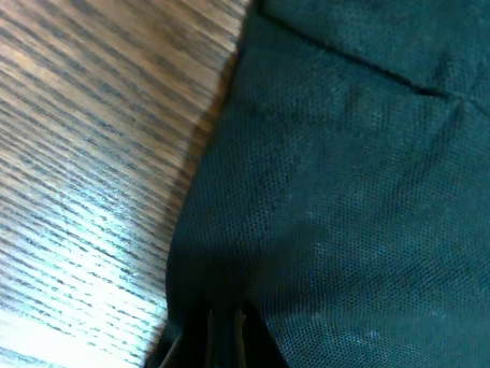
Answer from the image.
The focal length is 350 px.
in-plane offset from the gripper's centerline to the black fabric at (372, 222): Right 40 millimeters and up 26 millimeters
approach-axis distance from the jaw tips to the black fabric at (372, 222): 8 millimeters
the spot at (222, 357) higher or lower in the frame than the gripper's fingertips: Lower
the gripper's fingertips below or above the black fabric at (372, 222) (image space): Below
